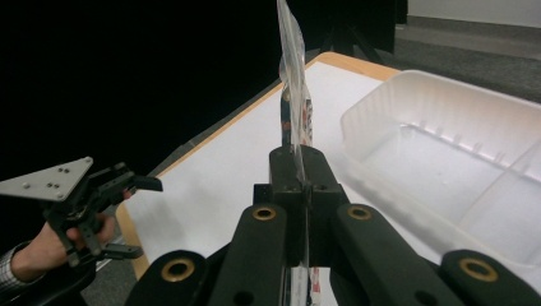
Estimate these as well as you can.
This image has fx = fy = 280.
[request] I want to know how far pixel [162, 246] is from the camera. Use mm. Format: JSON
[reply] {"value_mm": 424}
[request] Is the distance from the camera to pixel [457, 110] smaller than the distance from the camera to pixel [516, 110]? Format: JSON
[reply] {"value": false}
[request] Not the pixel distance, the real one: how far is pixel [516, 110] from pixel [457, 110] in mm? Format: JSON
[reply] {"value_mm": 62}
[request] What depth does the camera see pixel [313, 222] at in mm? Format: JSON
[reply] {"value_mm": 78}
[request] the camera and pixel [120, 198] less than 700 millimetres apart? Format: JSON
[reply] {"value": true}
